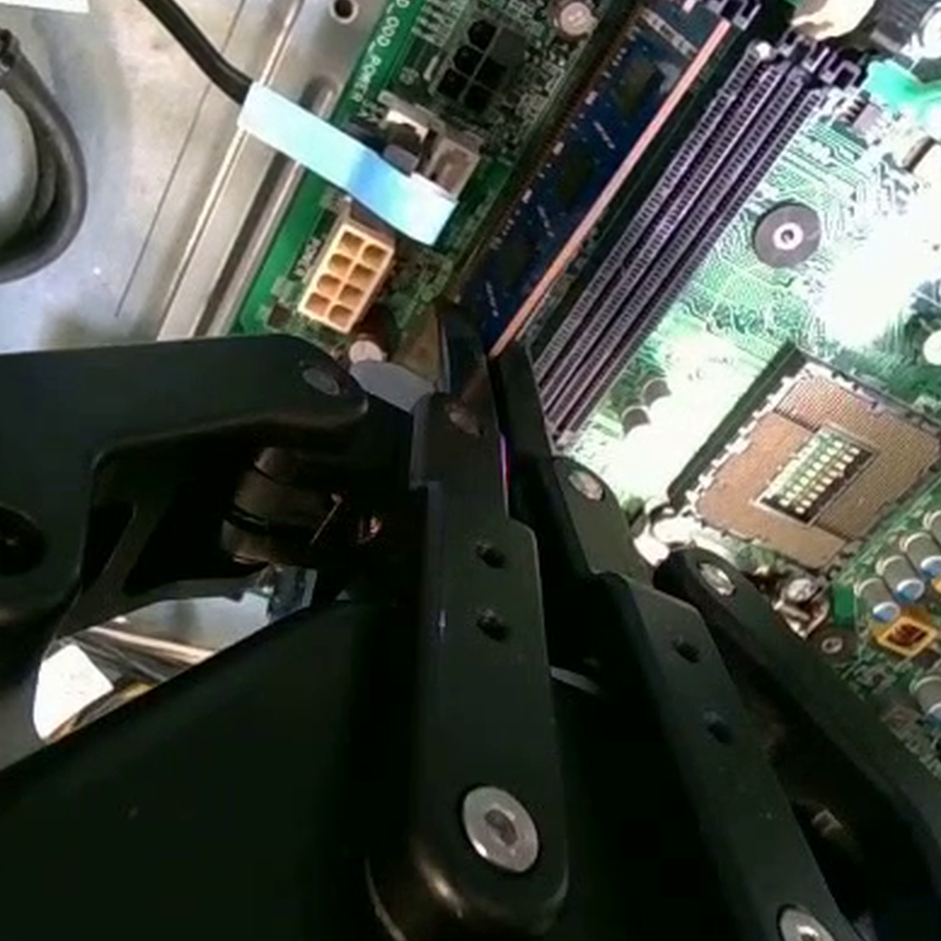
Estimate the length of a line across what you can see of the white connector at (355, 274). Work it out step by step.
Actual size ≈ 1.1 cm
Edges: (320, 256), (378, 287)
Size in pixels = √((378 − 320)² + (287 − 256)²) = 66 px
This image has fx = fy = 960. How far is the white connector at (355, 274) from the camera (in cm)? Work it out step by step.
Distance from the camera = focal length × actual size ÷ size in pixels = 960 × 1.1 ÷ 66 = 16.0 cm
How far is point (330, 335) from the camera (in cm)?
18.1
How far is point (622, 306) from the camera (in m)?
0.171
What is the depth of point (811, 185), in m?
0.165
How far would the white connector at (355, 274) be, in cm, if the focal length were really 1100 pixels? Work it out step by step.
Distance from the camera = focal length × actual size ÷ size in pixels = 1100 × 1.1 ÷ 66 = 18.3 cm
